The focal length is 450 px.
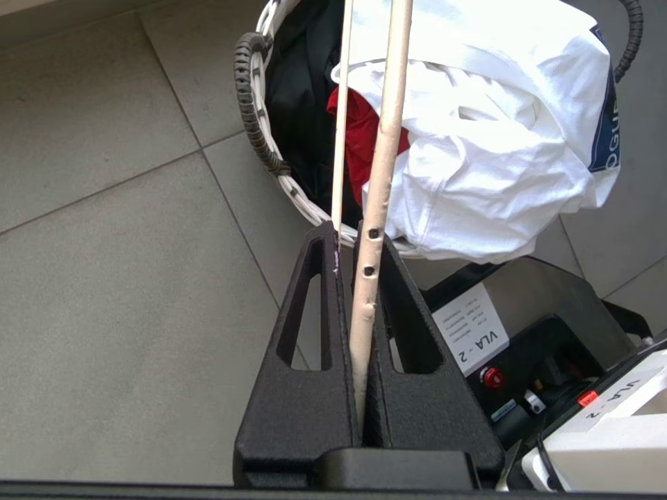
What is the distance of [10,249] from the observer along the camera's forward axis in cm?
62.1

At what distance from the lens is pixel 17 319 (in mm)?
622

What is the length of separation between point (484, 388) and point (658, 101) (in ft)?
2.833

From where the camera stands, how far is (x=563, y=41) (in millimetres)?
394

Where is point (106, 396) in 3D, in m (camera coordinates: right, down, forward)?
(-0.344, 0.223, 0.661)

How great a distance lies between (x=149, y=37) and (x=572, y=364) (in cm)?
78.6

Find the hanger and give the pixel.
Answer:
[381, 180]

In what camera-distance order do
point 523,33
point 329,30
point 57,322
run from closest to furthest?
1. point 523,33
2. point 329,30
3. point 57,322

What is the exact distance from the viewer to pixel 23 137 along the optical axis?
24.70 inches

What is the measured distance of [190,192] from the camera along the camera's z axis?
709 mm

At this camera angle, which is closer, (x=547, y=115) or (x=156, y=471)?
(x=547, y=115)

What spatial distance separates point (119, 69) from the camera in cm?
67.3

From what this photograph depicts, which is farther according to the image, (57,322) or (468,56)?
(57,322)

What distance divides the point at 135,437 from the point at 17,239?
343mm

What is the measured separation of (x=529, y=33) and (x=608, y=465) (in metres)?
0.351

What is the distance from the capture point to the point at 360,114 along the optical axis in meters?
0.443

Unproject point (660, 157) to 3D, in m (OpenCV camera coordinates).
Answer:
(0.726, -0.205, 1.056)

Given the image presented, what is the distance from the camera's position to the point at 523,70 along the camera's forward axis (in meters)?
0.398
